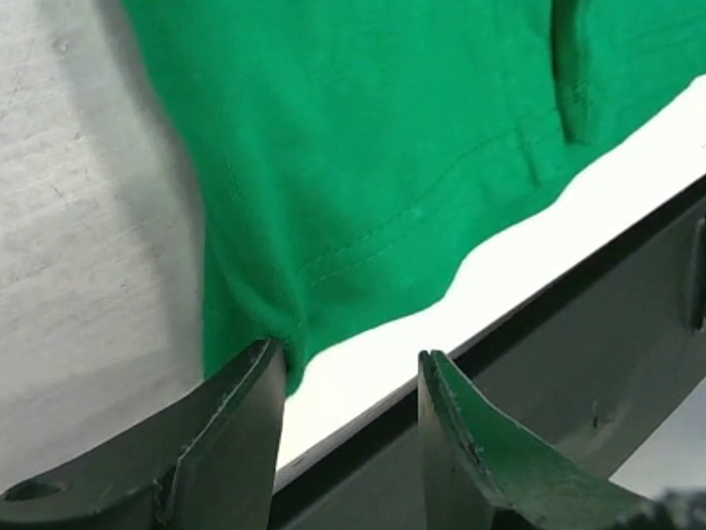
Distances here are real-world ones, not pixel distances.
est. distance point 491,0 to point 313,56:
5.9cm
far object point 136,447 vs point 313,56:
point 313,56
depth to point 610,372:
31.4cm
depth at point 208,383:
11.8cm
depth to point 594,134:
21.0cm
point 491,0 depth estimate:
17.3cm
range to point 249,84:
13.0cm
